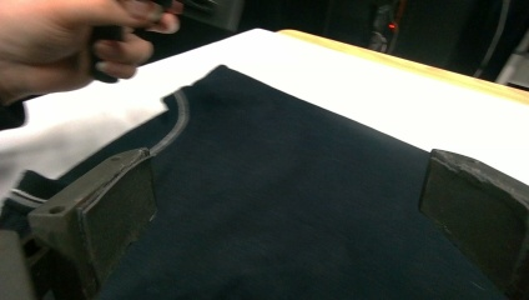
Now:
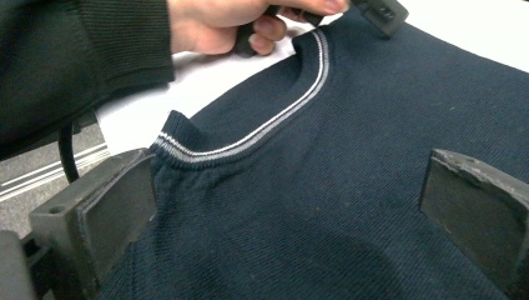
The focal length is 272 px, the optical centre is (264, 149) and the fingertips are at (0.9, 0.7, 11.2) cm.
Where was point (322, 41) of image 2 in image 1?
[182, 99]
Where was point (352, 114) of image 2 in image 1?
[199, 155]
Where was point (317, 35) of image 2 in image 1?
[178, 94]
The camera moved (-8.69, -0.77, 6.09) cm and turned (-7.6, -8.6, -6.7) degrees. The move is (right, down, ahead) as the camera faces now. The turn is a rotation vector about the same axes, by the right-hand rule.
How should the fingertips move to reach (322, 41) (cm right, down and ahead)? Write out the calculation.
Match in image 1: (182, 99)
Lens distortion: small
Corrected for the turn = (182, 99) rotated by (7.6, 8.6, 6.7) degrees = (231, 56)
Shift in x = 231 - 322 = -91 px
Pixels from centre = 231 - 264 = -33 px
Depth = (focal length · move right - pixels from centre · move ahead) / shift = (272 · (-8.69) - (-33) · 6.09) / (-91) = (-2363.68 - (-200.97)) / (-91) = -2162.71 / (-91) = 23.8 cm
Right of the camera = (x - centre x) · depth / focal length = (322 - 264) · 23.8 / 272 = 5.1 cm
Down from the camera = (y - centre y) · depth / focal length = (41 - 149) · 23.8 / 272 = -9.5 cm
From the fingertips = (right, down, depth) - fingertips = (5.1, -9.5, 23.8) - (0.9, 0.7, 11.2) = (4.2, -10.2, 12.6) cm
If I closed now, would that point be between the fingertips? no
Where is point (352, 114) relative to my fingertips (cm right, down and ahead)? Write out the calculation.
Match in image 1: (199, 155)
Lens distortion: small
Corrected for the turn = (199, 155) rotated by (7.6, 8.6, 6.7) degrees = (242, 114)
Shift in x = 242 - 352 = -110 px
Pixels from centre = 242 - 264 = -22 px
Depth = (focal length · move right - pixels from centre · move ahead) / shift = (272 · (-8.69) - (-22) · 6.09) / (-110) = (-2363.68 - (-133.98)) / (-110) = -2229.7 / (-110) = 20.3 cm
Right of the camera = (x - centre x) · depth / focal length = (352 - 264) · 20.3 / 272 = 6.6 cm
Down from the camera = (y - centre y) · depth / focal length = (114 - 149) · 20.3 / 272 = -2.6 cm
From the fingertips = (right, down, depth) - fingertips = (6.6, -2.6, 20.3) - (0.9, 0.7, 11.2) = (5.7, -3.3, 9.1) cm
If I closed now, would that point be between the fingertips? no
